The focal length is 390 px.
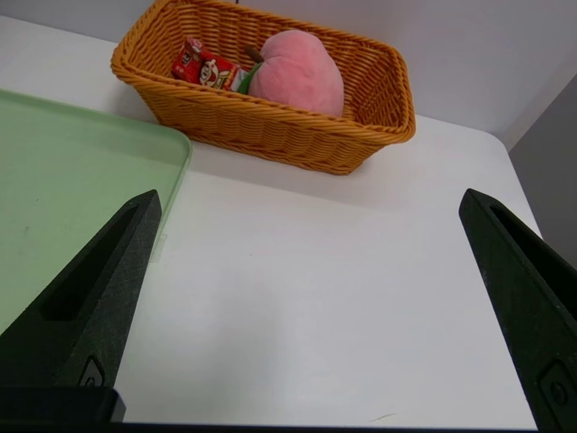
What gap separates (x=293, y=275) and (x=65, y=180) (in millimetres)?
228

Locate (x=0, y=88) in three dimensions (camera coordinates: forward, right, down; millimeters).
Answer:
(397, -303, -135)

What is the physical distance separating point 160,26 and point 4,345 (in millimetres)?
440

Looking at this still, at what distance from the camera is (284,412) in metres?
0.269

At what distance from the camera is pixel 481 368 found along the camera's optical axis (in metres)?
0.323

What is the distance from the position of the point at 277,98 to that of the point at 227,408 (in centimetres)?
28.2

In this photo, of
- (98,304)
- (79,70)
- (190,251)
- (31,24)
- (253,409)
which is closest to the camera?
(98,304)

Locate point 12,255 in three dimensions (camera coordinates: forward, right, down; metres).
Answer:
(0.298, -0.217, 0.031)

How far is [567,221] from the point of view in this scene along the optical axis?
2.298 feet

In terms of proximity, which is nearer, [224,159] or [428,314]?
[428,314]

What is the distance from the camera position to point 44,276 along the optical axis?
29.2 centimetres

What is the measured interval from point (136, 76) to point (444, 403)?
367mm

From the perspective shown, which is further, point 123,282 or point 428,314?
point 428,314

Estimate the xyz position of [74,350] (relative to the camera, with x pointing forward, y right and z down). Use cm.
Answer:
(6.4, -3.6, 2.3)

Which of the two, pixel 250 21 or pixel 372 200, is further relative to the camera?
pixel 250 21

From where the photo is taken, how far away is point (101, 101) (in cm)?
43.5

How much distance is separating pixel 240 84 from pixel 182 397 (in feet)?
1.021

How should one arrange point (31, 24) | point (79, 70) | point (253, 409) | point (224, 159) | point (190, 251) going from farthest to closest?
1. point (31, 24)
2. point (79, 70)
3. point (224, 159)
4. point (190, 251)
5. point (253, 409)

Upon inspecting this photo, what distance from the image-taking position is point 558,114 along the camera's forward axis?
1.872ft

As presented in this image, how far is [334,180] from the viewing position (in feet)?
1.419

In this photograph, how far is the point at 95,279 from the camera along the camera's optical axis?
85 mm

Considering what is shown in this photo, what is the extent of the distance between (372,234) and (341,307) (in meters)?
0.093

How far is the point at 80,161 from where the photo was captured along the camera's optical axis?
37.0 cm
